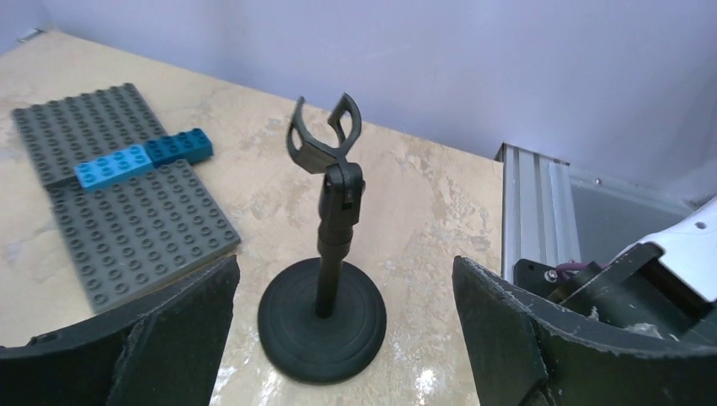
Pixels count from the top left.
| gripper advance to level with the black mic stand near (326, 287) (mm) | 56 |
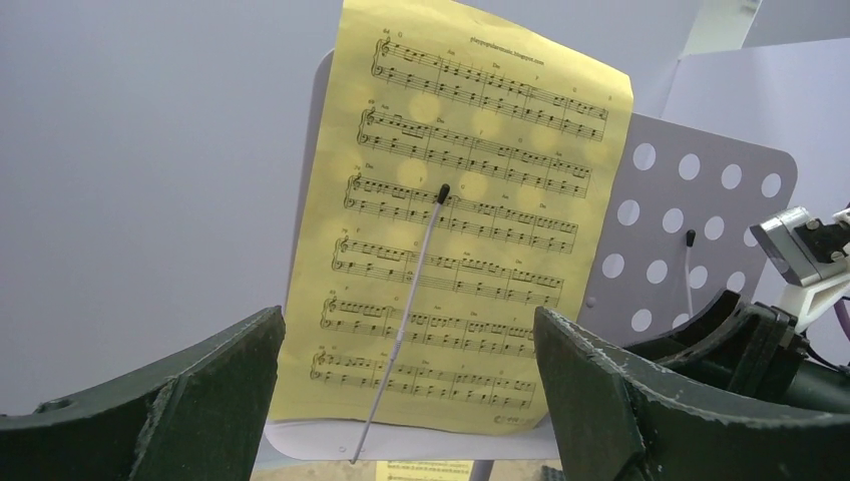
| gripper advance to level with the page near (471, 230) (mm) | 122 |
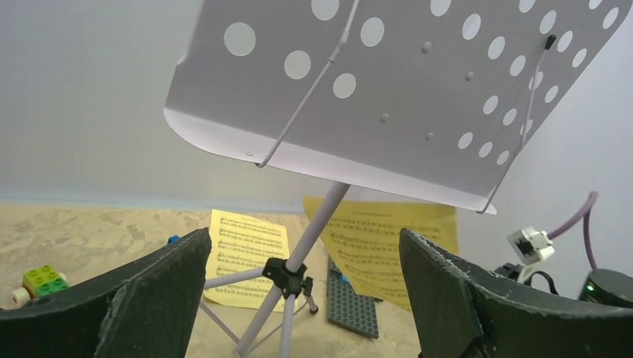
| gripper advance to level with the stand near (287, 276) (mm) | 110 |
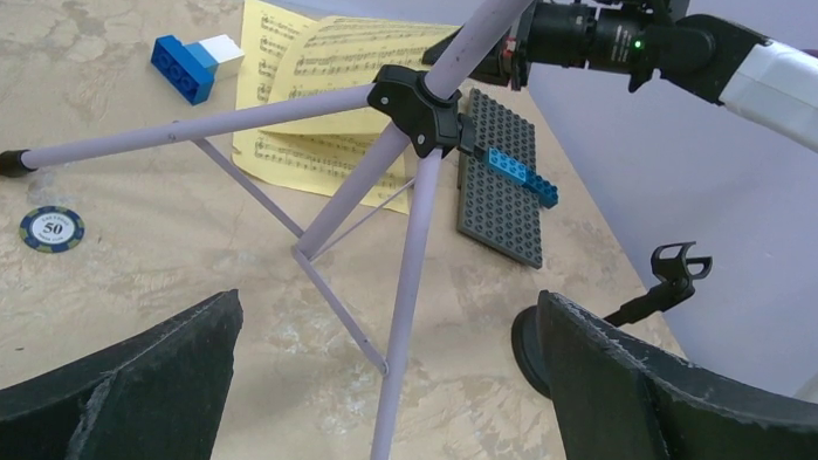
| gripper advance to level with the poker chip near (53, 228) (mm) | 165 |
